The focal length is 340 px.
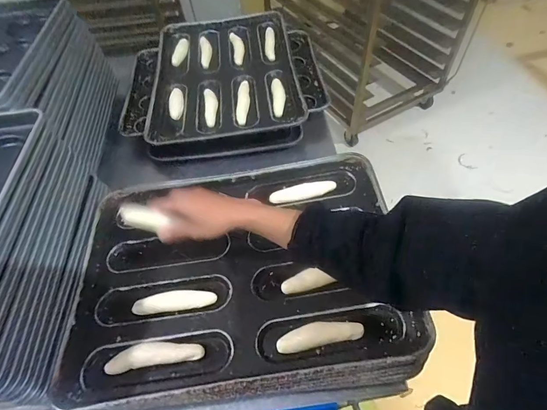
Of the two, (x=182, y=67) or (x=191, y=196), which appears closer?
(x=191, y=196)

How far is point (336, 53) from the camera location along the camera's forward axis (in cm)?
201.6

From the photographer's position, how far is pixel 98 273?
1.949ft

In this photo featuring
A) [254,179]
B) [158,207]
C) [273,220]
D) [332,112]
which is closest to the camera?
[273,220]

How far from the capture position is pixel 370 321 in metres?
0.50

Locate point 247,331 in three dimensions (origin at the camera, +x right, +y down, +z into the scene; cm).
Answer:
(-3.8, 18.8, 50.8)

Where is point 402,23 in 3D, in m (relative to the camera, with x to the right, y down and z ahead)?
(0.856, -1.203, 2.169)

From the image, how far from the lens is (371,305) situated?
0.50m

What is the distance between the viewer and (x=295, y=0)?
7.428 feet

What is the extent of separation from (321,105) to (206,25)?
0.57 metres

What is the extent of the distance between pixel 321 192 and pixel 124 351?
1.350ft

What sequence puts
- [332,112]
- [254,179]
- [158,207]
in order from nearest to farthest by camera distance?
1. [158,207]
2. [254,179]
3. [332,112]

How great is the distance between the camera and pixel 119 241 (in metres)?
0.64

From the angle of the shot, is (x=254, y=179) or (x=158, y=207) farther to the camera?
(x=254, y=179)

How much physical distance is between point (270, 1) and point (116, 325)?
8.698 feet

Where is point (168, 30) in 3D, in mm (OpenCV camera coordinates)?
(-351, -585, 1121)

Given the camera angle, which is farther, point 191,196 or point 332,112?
point 332,112

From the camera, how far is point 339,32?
1.90m

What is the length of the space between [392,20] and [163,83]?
1870mm

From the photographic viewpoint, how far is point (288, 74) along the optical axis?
940 mm

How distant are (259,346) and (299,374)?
0.245 ft

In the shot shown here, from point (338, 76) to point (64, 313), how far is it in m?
1.99

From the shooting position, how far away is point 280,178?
2.221ft
